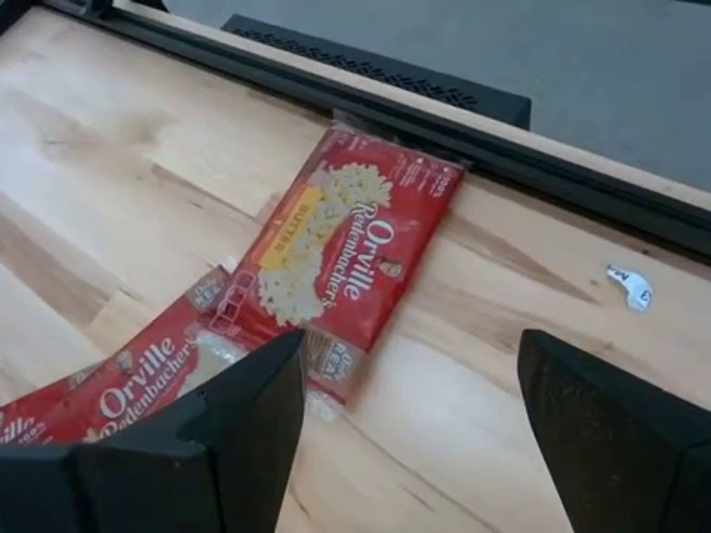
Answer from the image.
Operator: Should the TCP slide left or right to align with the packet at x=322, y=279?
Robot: Left.
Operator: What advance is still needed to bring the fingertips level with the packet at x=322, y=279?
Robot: 174 millimetres.
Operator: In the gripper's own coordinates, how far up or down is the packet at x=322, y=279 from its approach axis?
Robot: 51 millimetres down.
